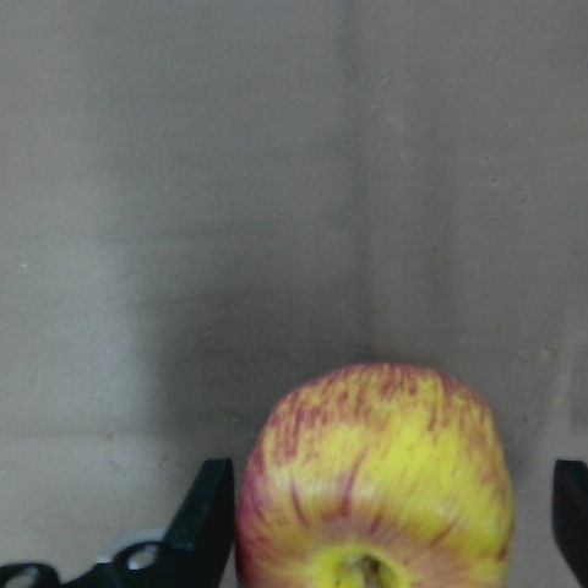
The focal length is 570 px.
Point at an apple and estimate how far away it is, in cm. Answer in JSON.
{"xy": [376, 486], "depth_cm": 10.7}
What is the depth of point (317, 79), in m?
0.15
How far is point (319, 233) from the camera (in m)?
0.16
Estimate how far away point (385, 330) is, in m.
0.16
